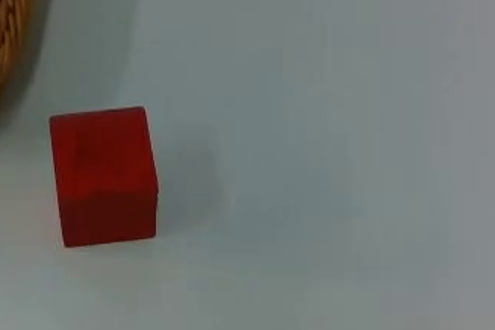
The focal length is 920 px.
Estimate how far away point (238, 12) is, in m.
0.552
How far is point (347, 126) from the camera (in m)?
0.508
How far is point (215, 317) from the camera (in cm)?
45.2
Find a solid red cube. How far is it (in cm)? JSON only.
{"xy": [105, 170], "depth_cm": 44.0}
